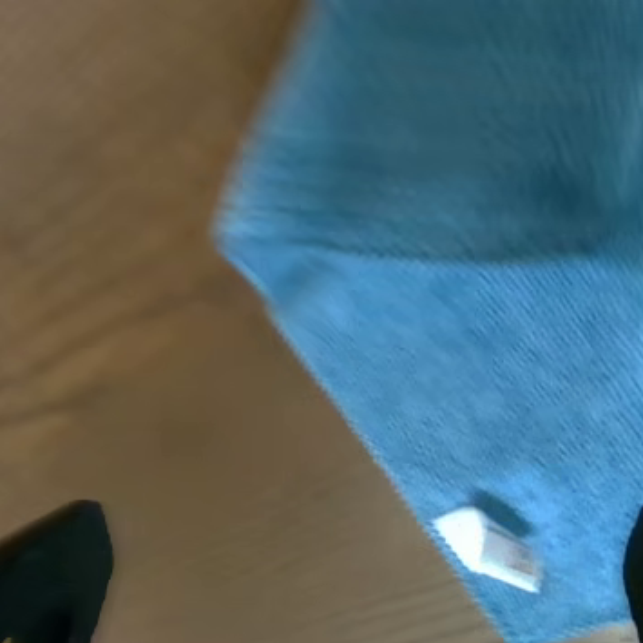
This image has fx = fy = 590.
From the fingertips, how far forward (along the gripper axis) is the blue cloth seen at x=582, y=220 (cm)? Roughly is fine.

9 cm.

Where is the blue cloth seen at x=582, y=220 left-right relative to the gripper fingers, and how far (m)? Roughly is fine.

Right 0.06 m.

